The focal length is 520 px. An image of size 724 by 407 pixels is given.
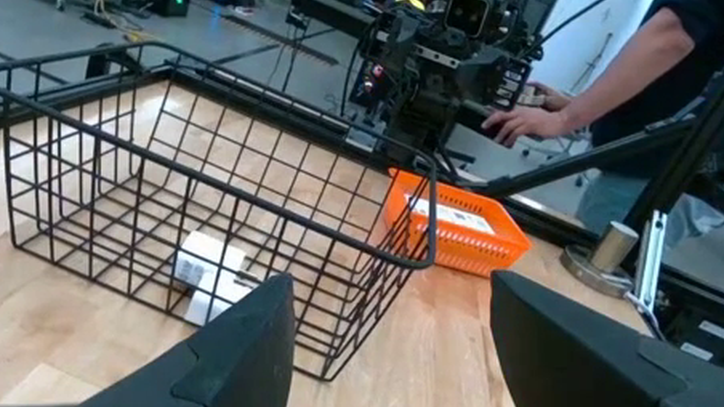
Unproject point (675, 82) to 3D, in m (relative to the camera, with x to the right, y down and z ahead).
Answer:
(0.513, -0.199, 0.864)

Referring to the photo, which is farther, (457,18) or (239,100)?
(239,100)

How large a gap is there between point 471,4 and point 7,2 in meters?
3.80

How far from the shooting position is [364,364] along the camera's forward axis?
38.1 cm

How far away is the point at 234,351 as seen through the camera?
7.1 centimetres

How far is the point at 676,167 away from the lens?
713mm

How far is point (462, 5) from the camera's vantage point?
58.9 centimetres

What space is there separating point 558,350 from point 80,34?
3856mm

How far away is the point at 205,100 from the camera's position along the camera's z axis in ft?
2.43

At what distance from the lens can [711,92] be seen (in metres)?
0.69

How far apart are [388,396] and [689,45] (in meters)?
0.75

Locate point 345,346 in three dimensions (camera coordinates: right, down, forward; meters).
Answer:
(-0.013, 0.106, 0.383)

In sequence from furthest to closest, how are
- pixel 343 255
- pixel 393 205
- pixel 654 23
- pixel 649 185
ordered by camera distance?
1. pixel 654 23
2. pixel 649 185
3. pixel 393 205
4. pixel 343 255

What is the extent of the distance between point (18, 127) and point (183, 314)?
0.930 ft

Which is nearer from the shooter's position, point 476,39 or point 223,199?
point 223,199

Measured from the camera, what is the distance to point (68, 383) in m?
0.27

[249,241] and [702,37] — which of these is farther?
[702,37]

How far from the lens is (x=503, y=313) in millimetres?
100

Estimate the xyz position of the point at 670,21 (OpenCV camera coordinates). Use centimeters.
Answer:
(47.2, -27.9, 80.6)

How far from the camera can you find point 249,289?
360mm

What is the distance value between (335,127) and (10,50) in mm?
2667

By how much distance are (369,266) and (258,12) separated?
4.41 meters

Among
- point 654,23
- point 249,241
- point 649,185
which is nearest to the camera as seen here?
point 249,241
